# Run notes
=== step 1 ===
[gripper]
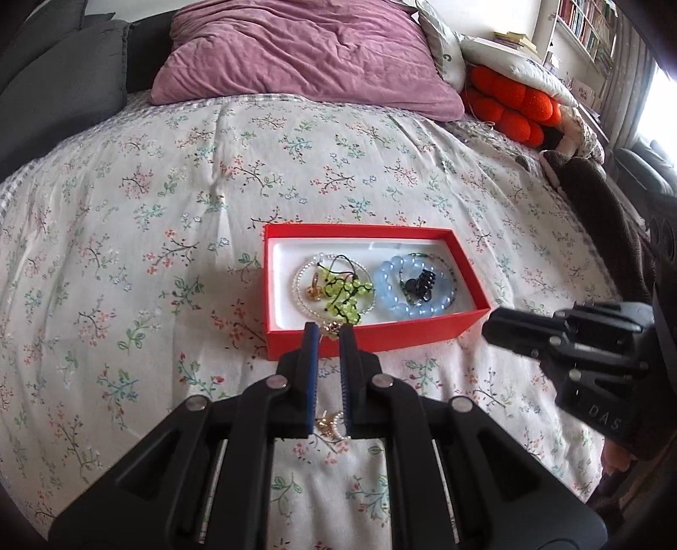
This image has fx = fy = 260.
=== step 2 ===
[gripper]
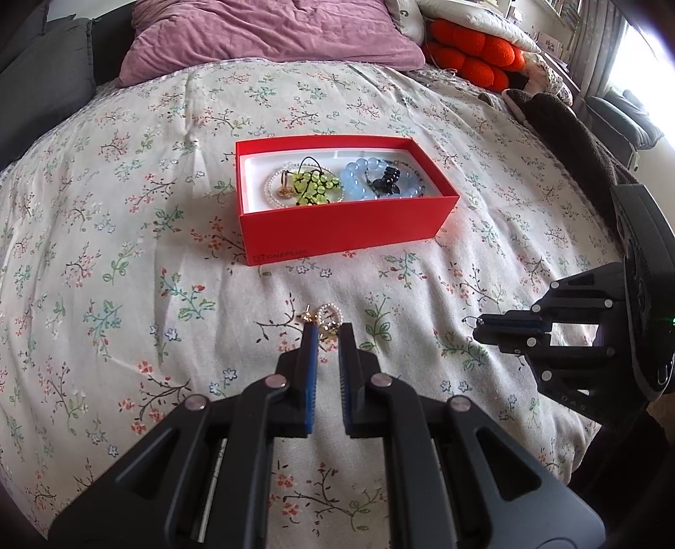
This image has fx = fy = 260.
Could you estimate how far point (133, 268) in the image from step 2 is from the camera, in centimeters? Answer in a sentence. The distance between the camera and point (133, 268) in the image from step 2 comes out to 17.1cm.
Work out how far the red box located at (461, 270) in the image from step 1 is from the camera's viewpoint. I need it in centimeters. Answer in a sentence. Along the camera's viewing axis, the red box located at (461, 270) in the image from step 1 is 22.2cm out.
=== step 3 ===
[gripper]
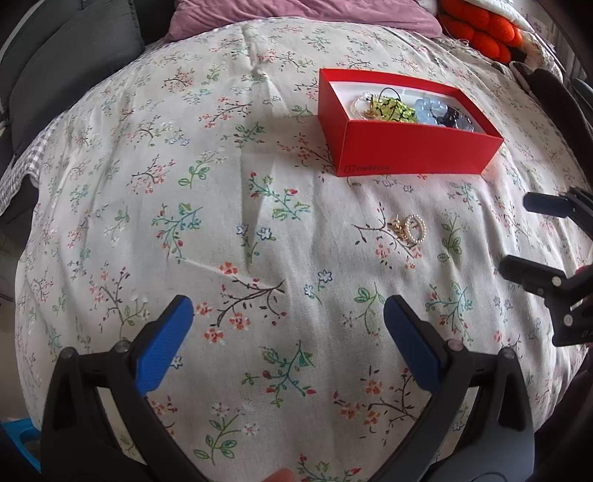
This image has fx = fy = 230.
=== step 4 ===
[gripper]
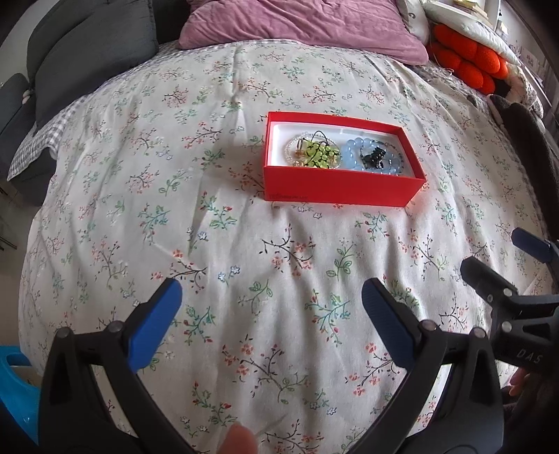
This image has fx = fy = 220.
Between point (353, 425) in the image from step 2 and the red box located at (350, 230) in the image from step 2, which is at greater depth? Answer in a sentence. Comparing how far point (353, 425) in the image from step 2 and the red box located at (350, 230) in the image from step 2 are from the camera, the farther is the red box located at (350, 230) in the image from step 2.
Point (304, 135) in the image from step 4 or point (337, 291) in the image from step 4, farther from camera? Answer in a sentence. Comparing point (304, 135) in the image from step 4 with point (337, 291) in the image from step 4, the object at greater depth is point (304, 135) in the image from step 4.
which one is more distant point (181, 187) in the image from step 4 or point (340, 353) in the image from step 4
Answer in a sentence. Comparing point (181, 187) in the image from step 4 with point (340, 353) in the image from step 4, the object at greater depth is point (181, 187) in the image from step 4.
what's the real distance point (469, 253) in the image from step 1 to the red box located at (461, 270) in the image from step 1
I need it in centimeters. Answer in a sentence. The 3D distance between point (469, 253) in the image from step 1 and the red box located at (461, 270) in the image from step 1 comes to 9.8cm.
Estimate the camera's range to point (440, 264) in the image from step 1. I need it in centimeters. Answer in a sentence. In camera coordinates, point (440, 264) in the image from step 1 has a depth of 23.1cm.
